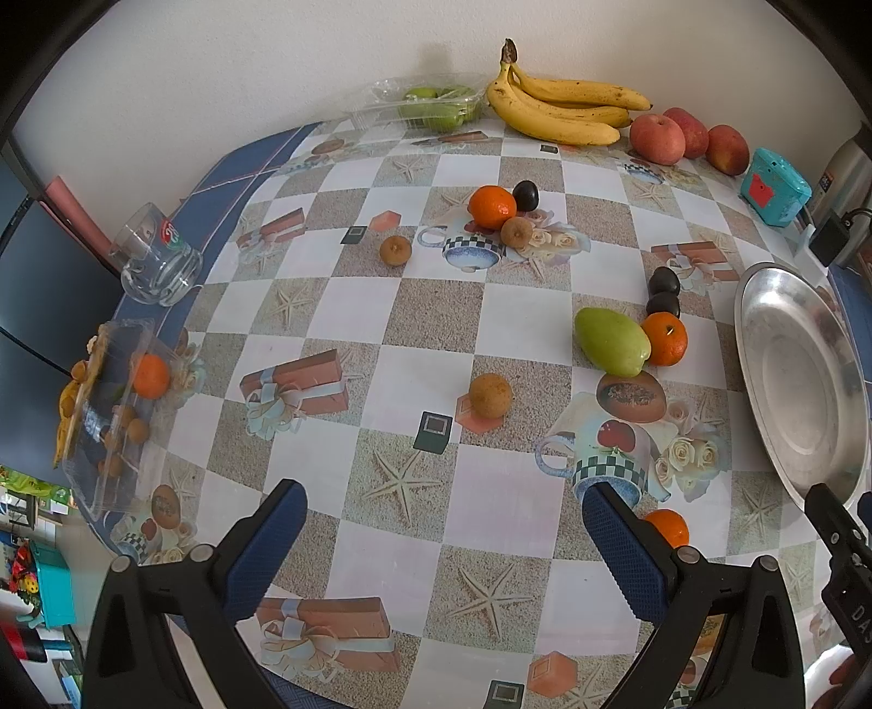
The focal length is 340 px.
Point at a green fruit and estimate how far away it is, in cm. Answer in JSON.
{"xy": [610, 338], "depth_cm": 18.3}
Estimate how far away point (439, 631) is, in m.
0.161
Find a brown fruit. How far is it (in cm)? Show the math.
Location: (489, 390)
Endpoints: (491, 373), (491, 418)
Span in pixels = 418 - 373 = 45 px
Physical span ≈ 2.6 cm
Distance from the camera = focal length · physical span / span in pixels = 340 · 2.6 / 45 = 19.6 cm
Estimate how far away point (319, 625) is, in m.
0.166
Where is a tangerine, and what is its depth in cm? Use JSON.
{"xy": [491, 208], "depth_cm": 24.2}
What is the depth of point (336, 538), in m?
0.192
